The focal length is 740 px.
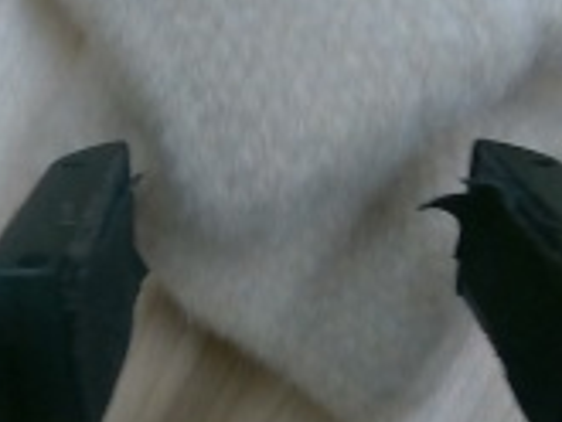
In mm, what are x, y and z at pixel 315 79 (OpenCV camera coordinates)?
(5, -18, 102)

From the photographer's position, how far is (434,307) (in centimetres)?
10.3

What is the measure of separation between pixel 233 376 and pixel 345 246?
0.029 m

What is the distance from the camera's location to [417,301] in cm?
10.5

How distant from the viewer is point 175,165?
0.097 meters

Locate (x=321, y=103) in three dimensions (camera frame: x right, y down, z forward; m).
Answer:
(0.005, -0.015, 0.102)

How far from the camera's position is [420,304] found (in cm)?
10.4

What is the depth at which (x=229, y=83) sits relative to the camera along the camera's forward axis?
102mm

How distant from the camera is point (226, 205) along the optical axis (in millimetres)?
100

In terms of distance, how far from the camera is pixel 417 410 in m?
0.125

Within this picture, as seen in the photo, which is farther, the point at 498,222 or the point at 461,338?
the point at 461,338

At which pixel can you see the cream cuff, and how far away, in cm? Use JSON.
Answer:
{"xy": [298, 96], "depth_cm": 10.1}

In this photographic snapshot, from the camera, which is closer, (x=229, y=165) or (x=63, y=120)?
(x=229, y=165)

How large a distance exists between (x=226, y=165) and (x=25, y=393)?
0.130ft

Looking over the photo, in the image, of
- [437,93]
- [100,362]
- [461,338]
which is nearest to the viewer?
[100,362]

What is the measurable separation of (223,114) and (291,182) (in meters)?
0.013

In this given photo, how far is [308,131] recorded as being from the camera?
0.101m
